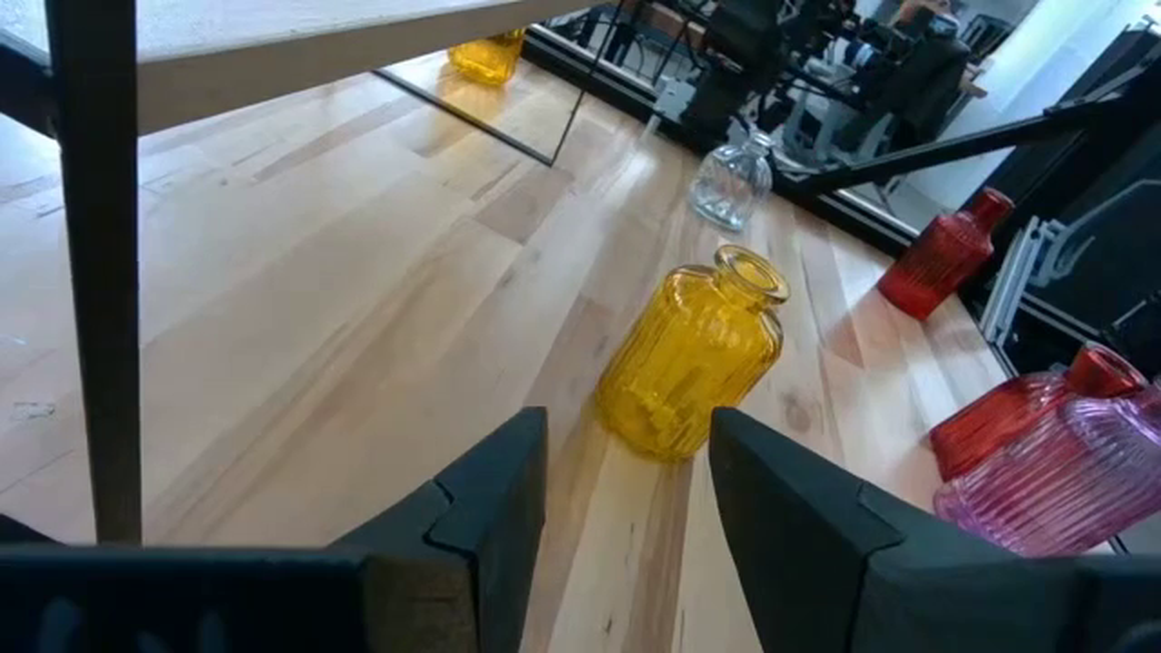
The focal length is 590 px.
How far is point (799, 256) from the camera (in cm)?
56.8
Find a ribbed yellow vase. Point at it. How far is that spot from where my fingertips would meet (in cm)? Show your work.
Where the fingertips would meet: at (639, 433), depth: about 11.0 cm
Ribbed yellow vase: at (697, 354), depth: about 25.0 cm
Ahead = object depth - fingertip depth = 25.0 - 11.0 = 14.0 cm
Right of the fingertips: about 3.8 cm
Down from the fingertips: about -0.9 cm
Straight-line distance = sqrt(ahead^2 + right^2 + down^2) = sqrt(14.0^2 + 3.8^2 + (-0.9)^2) = 14.5 cm
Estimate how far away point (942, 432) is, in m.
0.399
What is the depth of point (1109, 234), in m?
3.097
